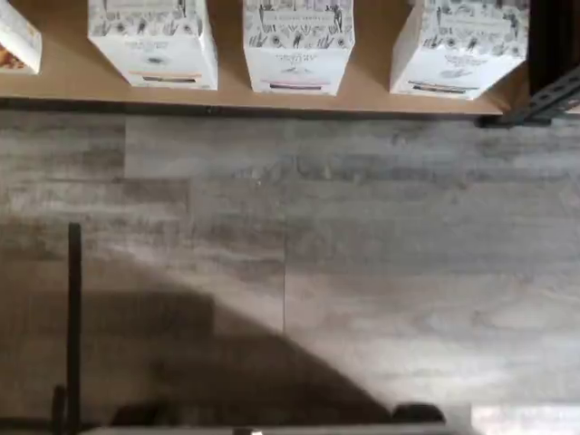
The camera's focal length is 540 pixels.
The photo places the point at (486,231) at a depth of 84.7 centimetres.
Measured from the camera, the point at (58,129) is 84.0 centimetres away.
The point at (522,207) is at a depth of 85.2 centimetres.
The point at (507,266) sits 84.5 centimetres from the camera.
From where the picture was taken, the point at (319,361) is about 82.7 centimetres away.
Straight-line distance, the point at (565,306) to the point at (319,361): 38.6 centimetres.
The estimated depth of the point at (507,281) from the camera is 84.3 centimetres.
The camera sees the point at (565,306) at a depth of 84.4 centimetres.
